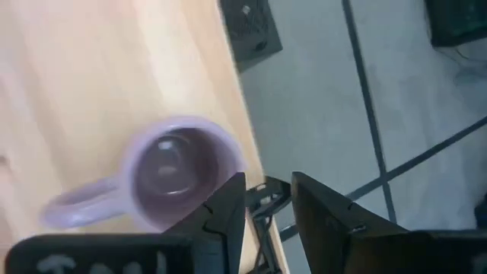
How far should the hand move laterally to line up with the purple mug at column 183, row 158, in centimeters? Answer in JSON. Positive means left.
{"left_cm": 7.3}
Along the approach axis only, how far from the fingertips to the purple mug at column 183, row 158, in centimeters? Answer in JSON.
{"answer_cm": 13.5}
